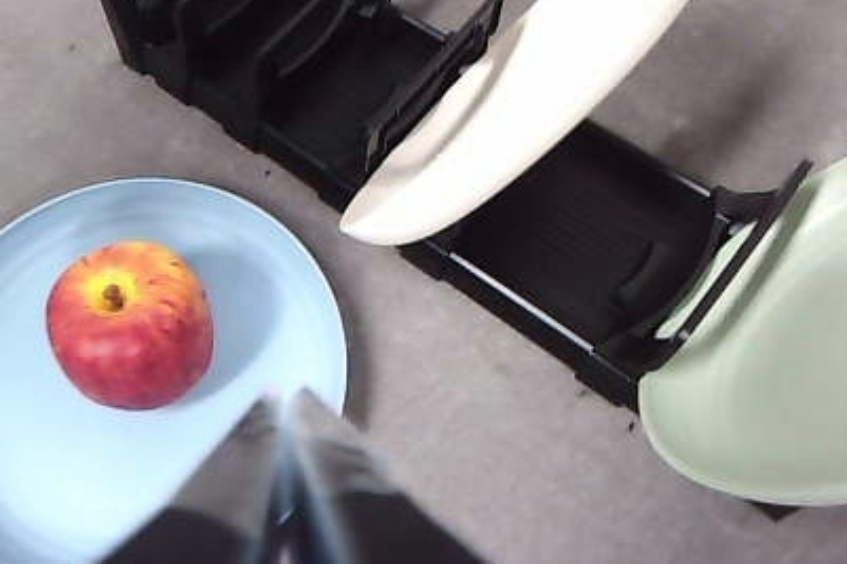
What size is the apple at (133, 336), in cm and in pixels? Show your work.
Physical size ≈ 7.1 cm
Endpoints: (104, 248), (157, 406)
Size in the image = √((157 − 104)² + (406 − 248)²) = 167 px
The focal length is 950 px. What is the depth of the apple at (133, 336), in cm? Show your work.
Depth = focal length × physical size / size in the image = 950 × 7.1 / 167 = 40.4 cm
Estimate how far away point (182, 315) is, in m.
0.40
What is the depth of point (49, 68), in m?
0.54
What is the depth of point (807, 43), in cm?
51.5
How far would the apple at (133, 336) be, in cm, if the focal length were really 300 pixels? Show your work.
Depth = focal length × physical size / size in the image = 300 × 7.1 / 167 = 12.8 cm
